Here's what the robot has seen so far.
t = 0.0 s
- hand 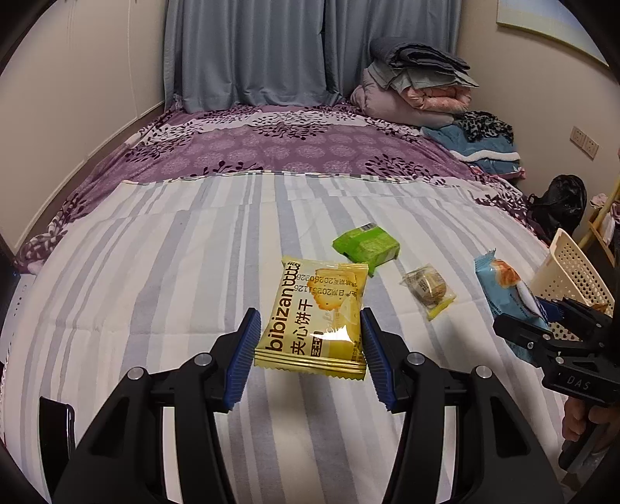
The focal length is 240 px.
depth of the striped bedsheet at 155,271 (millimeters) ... 280
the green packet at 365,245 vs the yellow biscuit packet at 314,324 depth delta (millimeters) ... 189
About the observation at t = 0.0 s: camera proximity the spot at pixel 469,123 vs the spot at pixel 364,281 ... spot at pixel 364,281
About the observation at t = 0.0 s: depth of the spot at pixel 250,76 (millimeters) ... 1049
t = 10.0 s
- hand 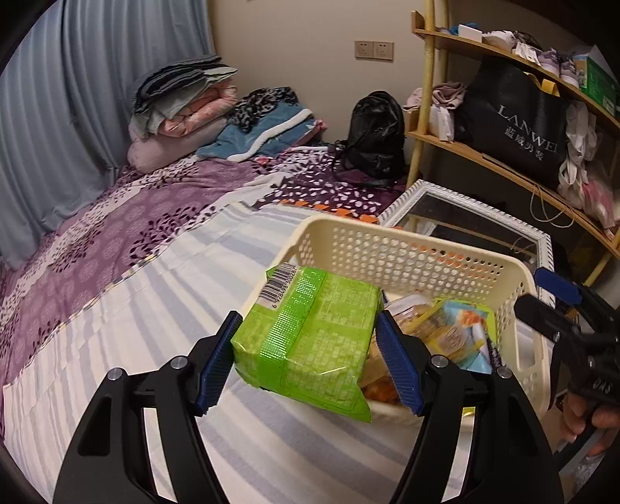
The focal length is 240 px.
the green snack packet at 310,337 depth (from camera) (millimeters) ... 93
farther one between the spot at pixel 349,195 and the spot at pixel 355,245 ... spot at pixel 349,195
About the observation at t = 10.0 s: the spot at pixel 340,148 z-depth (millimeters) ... 908
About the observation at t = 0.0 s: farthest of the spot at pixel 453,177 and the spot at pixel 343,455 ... spot at pixel 453,177
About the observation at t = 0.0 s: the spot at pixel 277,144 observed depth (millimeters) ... 773
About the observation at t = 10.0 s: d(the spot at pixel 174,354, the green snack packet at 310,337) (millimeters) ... 276
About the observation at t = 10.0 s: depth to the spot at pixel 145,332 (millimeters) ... 303
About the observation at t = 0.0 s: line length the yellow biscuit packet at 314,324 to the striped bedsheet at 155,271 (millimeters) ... 272
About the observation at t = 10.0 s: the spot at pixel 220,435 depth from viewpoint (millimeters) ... 191
